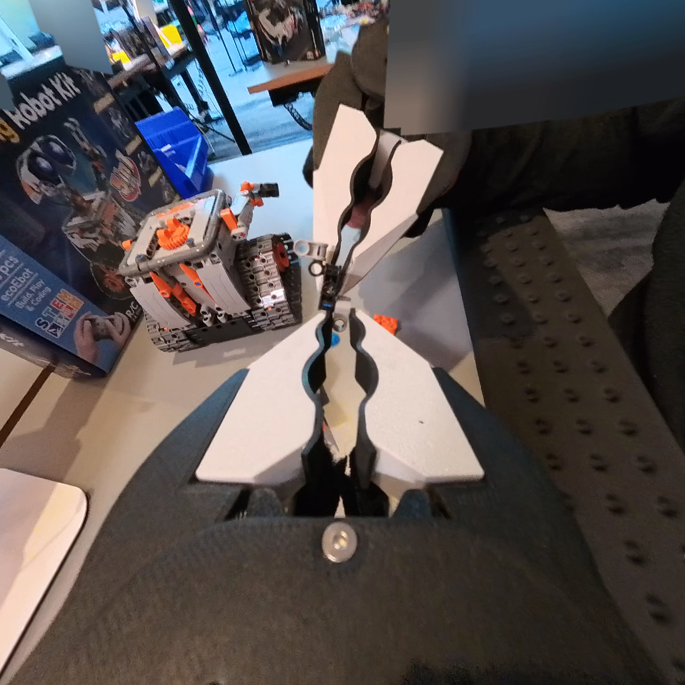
Looking at this photo, what's the depth of the blue kit box near column 55, row 185?
About 11.6 in
what is distance between the blue kit box near column 55, row 185 and the grey-and-orange tracked robot model near column 207, row 267
About 8.5 in
What distance is there between the small grey-and-black connector assembly near column 330, row 282 and point column 138, row 420?
About 10.8 in
Depth of the grey-and-orange tracked robot model near column 207, row 267 from the viewer?
About 9.4 in
From where the camera stands, is point column 97, row 305 or the small grey-and-black connector assembly near column 330, row 282 closer?
The small grey-and-black connector assembly near column 330, row 282
Is point column 138, row 420 nearer to the camera than point column 157, row 57, or the other way round?
Point column 138, row 420
Is point column 363, row 319 nearer the camera than point column 294, row 462, or is it the reverse?
Point column 294, row 462
